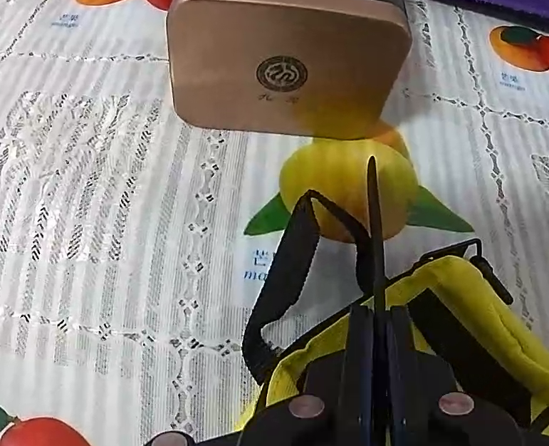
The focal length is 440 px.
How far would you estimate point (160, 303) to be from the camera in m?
0.139

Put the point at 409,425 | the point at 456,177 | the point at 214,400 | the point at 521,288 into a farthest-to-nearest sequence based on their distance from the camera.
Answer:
1. the point at 456,177
2. the point at 521,288
3. the point at 214,400
4. the point at 409,425

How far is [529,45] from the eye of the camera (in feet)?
0.737

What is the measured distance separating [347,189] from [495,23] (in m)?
0.168

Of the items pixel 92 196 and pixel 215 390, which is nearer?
pixel 215 390

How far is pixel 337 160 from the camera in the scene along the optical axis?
0.171 m

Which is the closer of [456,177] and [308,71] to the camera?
[308,71]

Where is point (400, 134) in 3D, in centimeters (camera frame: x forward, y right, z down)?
(18.0, 5.4, -3.8)

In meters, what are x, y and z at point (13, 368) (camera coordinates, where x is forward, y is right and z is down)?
(0.124, -0.091, 0.048)

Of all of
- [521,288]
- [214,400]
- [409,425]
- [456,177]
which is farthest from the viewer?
[456,177]

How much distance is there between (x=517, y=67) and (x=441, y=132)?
0.086m

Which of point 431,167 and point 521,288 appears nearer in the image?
point 521,288

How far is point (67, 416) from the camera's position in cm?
11.9

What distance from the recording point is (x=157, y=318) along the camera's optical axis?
0.137 m

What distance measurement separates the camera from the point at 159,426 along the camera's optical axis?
0.122 m

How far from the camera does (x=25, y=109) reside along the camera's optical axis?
0.558 feet

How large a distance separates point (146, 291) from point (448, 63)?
18.3 cm

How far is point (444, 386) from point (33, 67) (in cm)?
21.3

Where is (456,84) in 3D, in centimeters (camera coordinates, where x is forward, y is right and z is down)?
(19.9, 8.9, -7.1)

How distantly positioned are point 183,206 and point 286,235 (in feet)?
0.128

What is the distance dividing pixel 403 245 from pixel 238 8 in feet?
0.329

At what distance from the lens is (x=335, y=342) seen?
11.4 centimetres

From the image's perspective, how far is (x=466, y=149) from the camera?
0.181 m
